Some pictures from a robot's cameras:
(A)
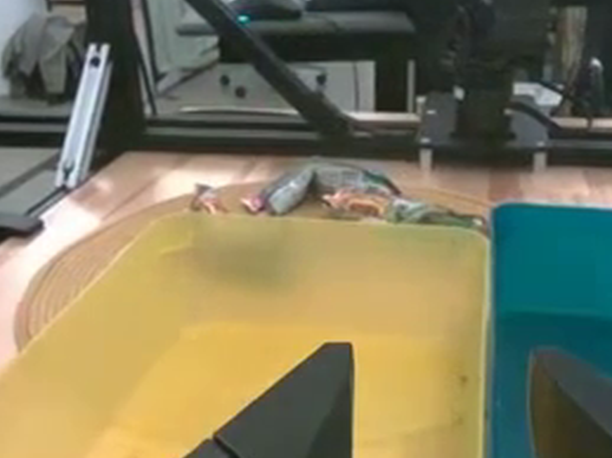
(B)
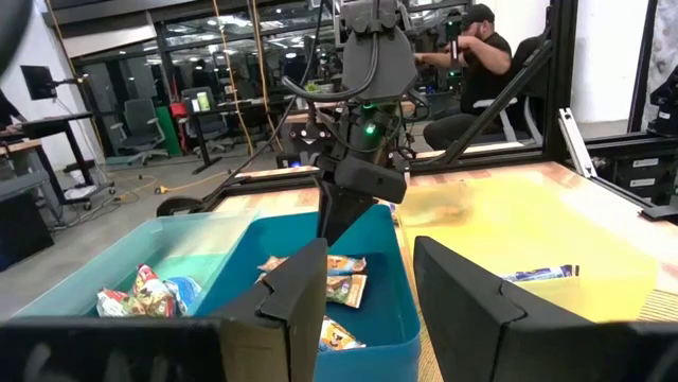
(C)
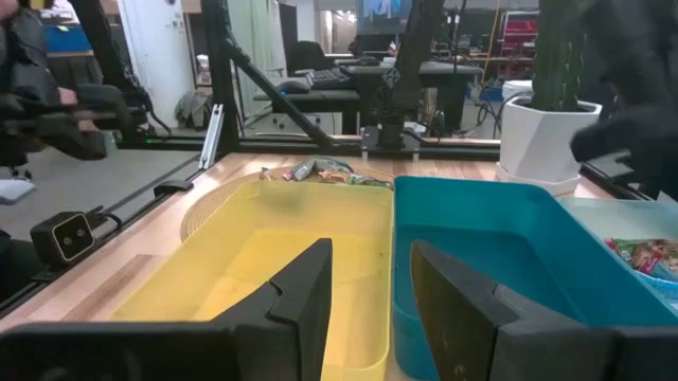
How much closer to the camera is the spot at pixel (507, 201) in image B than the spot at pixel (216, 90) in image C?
23.1 centimeters.
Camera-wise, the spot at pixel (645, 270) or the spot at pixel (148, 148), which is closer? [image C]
The spot at pixel (645, 270).
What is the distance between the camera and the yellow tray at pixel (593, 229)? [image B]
33.9 centimeters.
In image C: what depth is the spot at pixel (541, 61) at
53.6 centimeters.
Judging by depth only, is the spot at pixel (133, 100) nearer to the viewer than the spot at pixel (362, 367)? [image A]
No.
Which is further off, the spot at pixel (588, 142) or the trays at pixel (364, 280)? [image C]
The trays at pixel (364, 280).
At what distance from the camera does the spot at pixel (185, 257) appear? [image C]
31.8 centimeters.
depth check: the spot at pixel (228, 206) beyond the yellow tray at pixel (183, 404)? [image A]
Yes.
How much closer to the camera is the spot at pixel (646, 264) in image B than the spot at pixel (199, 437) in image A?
9.5 centimeters.
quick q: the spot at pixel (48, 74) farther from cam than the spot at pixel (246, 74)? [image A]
Yes.
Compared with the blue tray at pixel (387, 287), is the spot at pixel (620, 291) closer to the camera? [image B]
Yes.
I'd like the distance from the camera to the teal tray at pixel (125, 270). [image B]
46.9 centimeters.
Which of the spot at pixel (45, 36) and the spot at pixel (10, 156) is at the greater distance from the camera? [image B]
The spot at pixel (45, 36).
